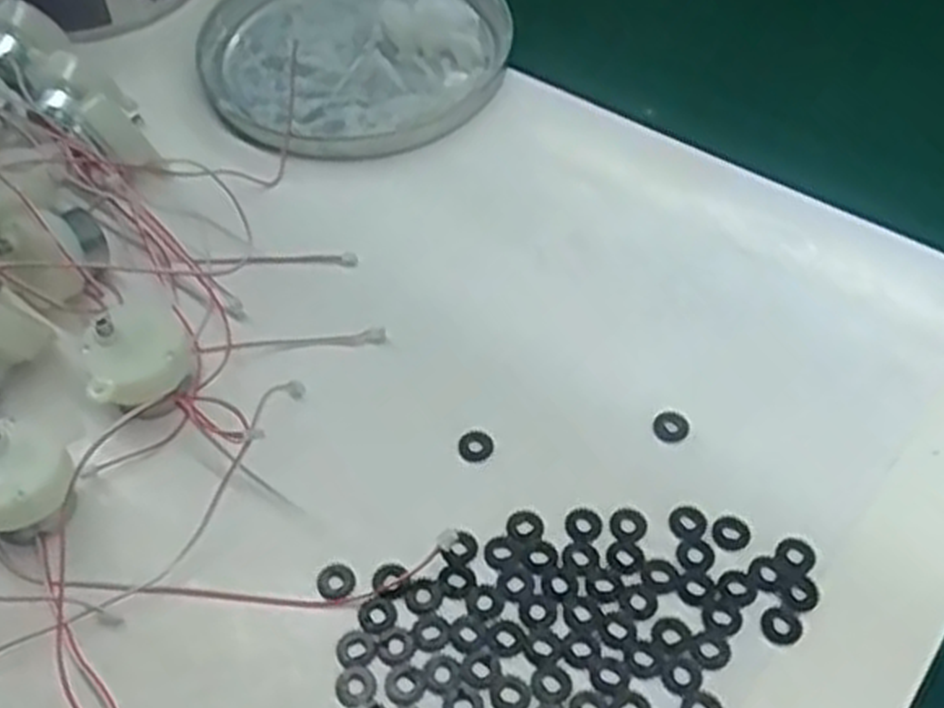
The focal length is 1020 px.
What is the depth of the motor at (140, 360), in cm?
31.6
